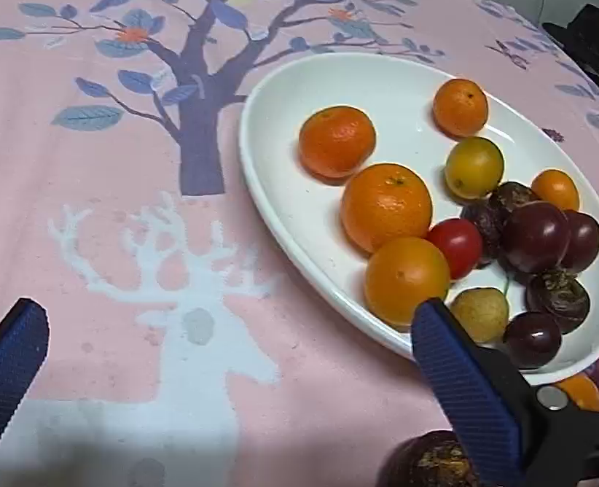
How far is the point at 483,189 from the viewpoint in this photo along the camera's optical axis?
0.832 ft

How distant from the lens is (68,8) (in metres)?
0.318

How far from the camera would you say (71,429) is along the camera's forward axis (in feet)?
0.443

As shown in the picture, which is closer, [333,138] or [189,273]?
[189,273]

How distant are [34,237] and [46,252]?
0.035 ft

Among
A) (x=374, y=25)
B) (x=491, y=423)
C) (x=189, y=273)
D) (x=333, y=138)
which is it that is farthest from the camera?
(x=374, y=25)

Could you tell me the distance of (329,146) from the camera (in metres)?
0.229

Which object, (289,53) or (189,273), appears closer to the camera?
(189,273)

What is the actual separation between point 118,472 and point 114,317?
0.064 meters

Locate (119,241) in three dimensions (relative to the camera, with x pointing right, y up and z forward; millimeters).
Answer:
(-81, 0, 192)

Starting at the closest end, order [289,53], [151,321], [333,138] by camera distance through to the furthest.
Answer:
[151,321], [333,138], [289,53]

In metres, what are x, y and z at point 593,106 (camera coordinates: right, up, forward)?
(0.381, 0.152, 0.461)

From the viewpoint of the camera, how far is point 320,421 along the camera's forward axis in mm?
167

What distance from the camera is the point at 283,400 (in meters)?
0.169

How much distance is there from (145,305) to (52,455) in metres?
0.074

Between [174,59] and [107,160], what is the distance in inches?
4.68

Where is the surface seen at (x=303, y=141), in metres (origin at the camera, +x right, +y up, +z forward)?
(0.003, 0.055, 0.237)

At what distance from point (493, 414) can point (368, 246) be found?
0.429ft

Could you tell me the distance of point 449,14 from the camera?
0.553 m

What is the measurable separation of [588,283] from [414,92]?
0.189 metres

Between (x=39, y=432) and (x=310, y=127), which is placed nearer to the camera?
(x=39, y=432)

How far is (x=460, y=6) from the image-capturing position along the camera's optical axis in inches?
23.41

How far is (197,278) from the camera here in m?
0.193
